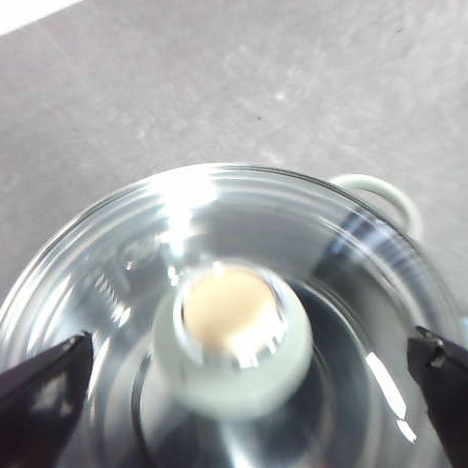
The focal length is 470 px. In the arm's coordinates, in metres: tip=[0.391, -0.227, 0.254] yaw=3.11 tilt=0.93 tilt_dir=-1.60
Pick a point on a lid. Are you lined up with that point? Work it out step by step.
Lid: pixel (279, 368)
Spot straight below the gripper: (254, 411)
Error right in the image ~ 0.010 m
Error up in the image ~ 0.016 m
Image right, in the arm's axes = (cos(yaw), sin(yaw)) = (cos(3.11), sin(3.11)) = (-1.000, 0.032)
Image up, in the arm's axes = (-sin(yaw), cos(yaw)) = (-0.032, -1.000)
Move = error right * image right + error up * image up = 0.010 * (-1.000, 0.032) + 0.016 * (-0.032, -1.000) = (-0.011, -0.016) m
New position = tip + move = (0.391, -0.227) + (-0.011, -0.016) = (0.380, -0.243) m
Distance to move = sqrt((-0.011)**2 + (-0.016)**2) = 0.019 m
Lined up (within 0.02 m)? 0.019 < 0.02, so yes
